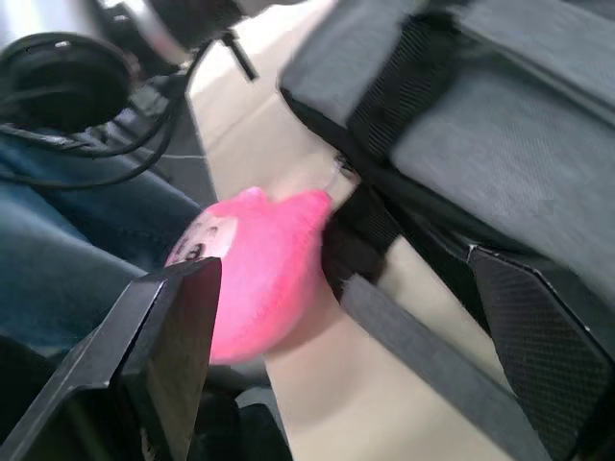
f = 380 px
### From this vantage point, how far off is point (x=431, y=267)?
Roughly 16.6 centimeters.

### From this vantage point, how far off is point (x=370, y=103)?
Roughly 18.4 centimeters.

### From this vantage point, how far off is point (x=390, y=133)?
Roughly 17.2 centimeters.

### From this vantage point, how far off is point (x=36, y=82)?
Roughly 19.8 centimeters.

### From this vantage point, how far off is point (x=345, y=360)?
Roughly 18.8 centimeters.

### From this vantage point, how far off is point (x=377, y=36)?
Roughly 20.9 centimeters.

